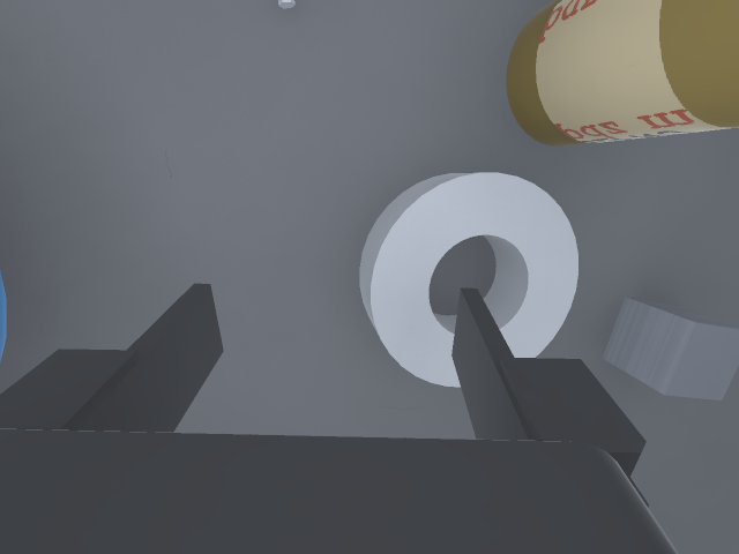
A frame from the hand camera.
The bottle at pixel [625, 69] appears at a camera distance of 7.6 cm.
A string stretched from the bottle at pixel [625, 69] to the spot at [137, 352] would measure 11.1 cm.
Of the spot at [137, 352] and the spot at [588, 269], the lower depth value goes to the spot at [137, 352].
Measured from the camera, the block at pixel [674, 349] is 12.4 cm away.
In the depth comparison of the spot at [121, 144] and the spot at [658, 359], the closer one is the spot at [121, 144].
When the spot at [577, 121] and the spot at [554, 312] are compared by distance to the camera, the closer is the spot at [577, 121].
